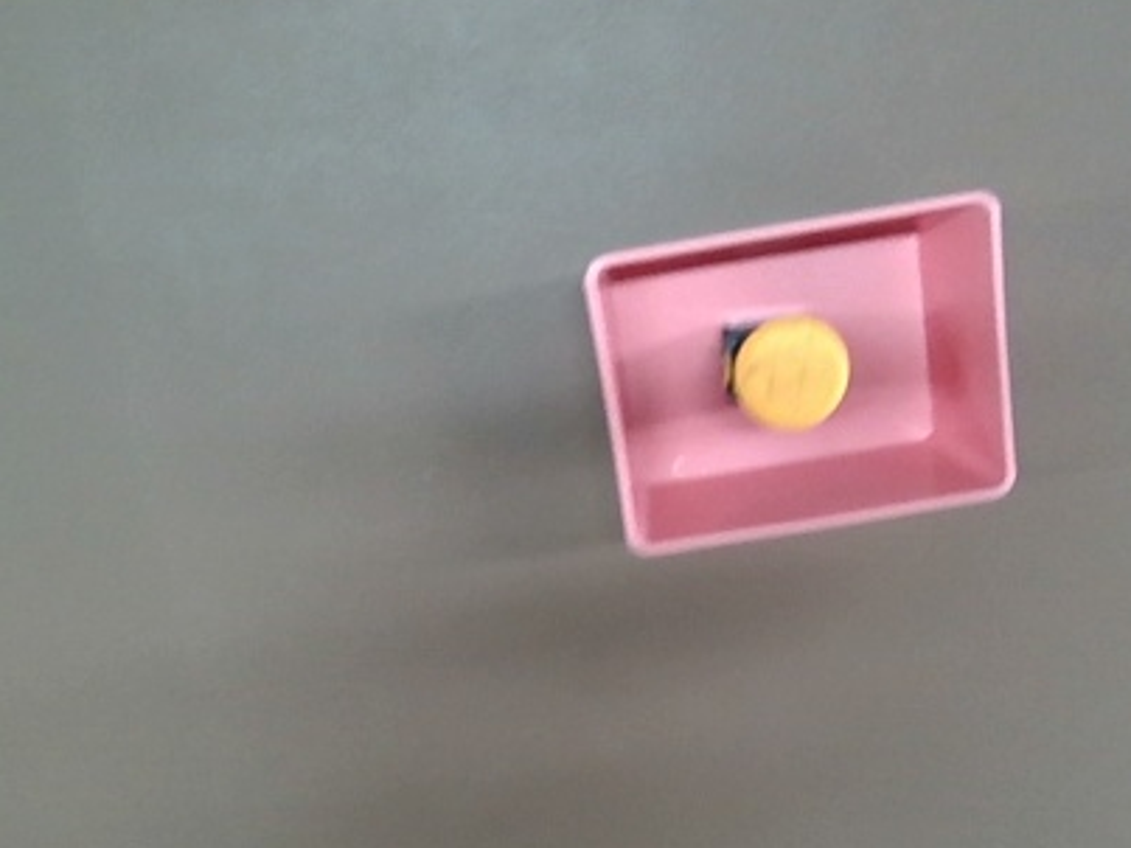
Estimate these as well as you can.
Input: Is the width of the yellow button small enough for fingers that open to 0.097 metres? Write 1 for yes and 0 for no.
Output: 1
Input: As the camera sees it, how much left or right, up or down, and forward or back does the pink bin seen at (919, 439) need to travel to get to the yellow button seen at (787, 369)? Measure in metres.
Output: 0.073 to the left, then 0.015 up, then 0.088 back
